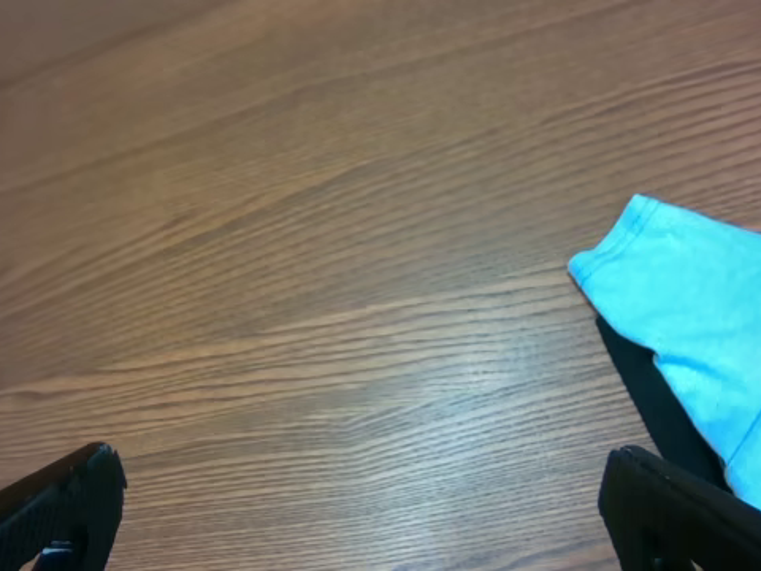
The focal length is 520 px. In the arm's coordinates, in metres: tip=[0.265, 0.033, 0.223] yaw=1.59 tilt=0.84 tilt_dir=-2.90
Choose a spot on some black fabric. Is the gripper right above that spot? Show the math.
Black fabric: pixel (680, 444)
Spot straight below the gripper: (456, 484)
Gap right in the picture ≈ 0.124 m
Gap up in the picture ≈ 0.020 m
Picture right, in the arm's axes = (cos(yaw), sin(yaw)) = (cos(1.59), sin(1.59)) = (-0.019, 1.000)
Picture up, in the arm's axes = (-sin(yaw), cos(yaw)) = (-1.000, -0.019)
Move = gap right * picture right + gap up * picture up = 0.124 * (-0.019, 1.000) + 0.020 * (-1.000, -0.019) = (-0.022, 0.124) m
New position = tip + move = (0.265, 0.033) + (-0.022, 0.124) = (0.243, 0.157) m
Distance to move = sqrt((-0.022)^2 + 0.124^2) = 0.126 m
Lined up (within 0.02 m)? 0.126 >= 0.02, so no
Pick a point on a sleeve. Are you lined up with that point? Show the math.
Sleeve: pixel (706, 287)
Spot straight below the gripper: (456, 484)
Gap right in the picture ≈ 0.154 m
Gap up in the picture ≈ 0.107 m
Picture right, in the arm's axes = (cos(yaw), sin(yaw)) = (cos(1.59), sin(1.59)) = (-0.019, 1.000)
Picture up, in the arm's axes = (-sin(yaw), cos(yaw)) = (-1.000, -0.019)
Move = gap right * picture right + gap up * picture up = 0.154 * (-0.019, 1.000) + 0.107 * (-1.000, -0.019) = (-0.110, 0.152) m
New position = tip + move = (0.265, 0.033) + (-0.110, 0.152) = (0.155, 0.185) m
Distance to move = sqrt((-0.110)^2 + 0.152^2) = 0.188 m
Lined up (within 0.02 m)? 0.188 >= 0.02, so no
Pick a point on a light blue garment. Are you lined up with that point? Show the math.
Light blue garment: pixel (744, 302)
Spot straight below the gripper: (456, 484)
Gap right in the picture ≈ 0.171 m
Gap up in the picture ≈ 0.097 m
Picture right, in the arm's axes = (cos(yaw), sin(yaw)) = (cos(1.59), sin(1.59)) = (-0.019, 1.000)
Picture up, in the arm's axes = (-sin(yaw), cos(yaw)) = (-1.000, -0.019)
Move = gap right * picture right + gap up * picture up = 0.171 * (-0.019, 1.000) + 0.097 * (-1.000, -0.019) = (-0.100, 0.169) m
New position = tip + move = (0.265, 0.033) + (-0.100, 0.169) = (0.165, 0.202) m
Distance to move = sqrt((-0.100)^2 + 0.169^2) = 0.196 m
Lined up (within 0.02 m)? 0.196 >= 0.02, so no
